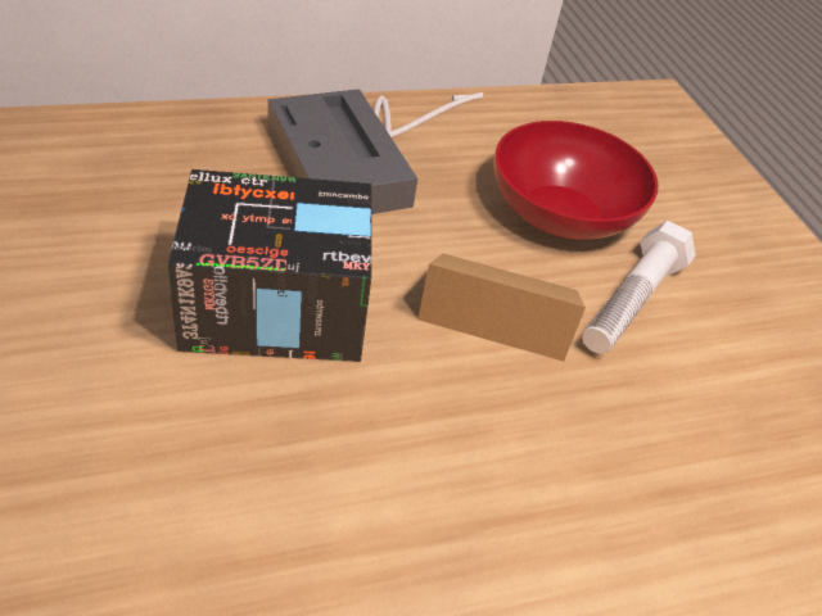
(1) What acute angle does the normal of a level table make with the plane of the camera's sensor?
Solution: 45°.
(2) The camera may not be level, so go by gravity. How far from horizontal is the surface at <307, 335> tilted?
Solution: 90°.
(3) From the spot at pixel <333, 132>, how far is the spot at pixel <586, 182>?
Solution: 19.3 centimetres.
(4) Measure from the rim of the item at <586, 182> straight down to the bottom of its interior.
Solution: 3.7 centimetres.
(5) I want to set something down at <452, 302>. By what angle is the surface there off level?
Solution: 90°.
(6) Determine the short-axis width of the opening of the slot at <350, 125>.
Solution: 1.6 centimetres.
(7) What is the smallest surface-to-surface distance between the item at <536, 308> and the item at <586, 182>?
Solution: 3.4 centimetres.
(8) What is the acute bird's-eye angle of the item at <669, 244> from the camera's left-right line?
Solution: 55°.
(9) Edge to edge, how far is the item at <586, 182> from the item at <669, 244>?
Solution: 1.1 centimetres.
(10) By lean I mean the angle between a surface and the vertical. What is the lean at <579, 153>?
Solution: 36°.
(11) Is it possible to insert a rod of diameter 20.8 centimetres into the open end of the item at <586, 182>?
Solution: No.
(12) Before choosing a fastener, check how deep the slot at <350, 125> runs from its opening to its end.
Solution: 1.0 centimetres.
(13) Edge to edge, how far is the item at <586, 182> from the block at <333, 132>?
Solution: 5.4 centimetres.
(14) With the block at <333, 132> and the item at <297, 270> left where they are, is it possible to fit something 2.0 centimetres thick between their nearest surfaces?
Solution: Yes.
